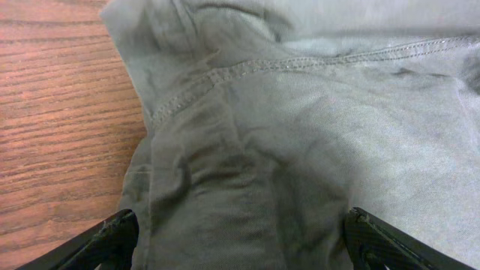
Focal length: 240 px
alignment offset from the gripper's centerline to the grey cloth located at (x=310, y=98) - right: 4 centimetres; up: 3 centimetres
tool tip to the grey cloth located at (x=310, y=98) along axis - 5 centimetres
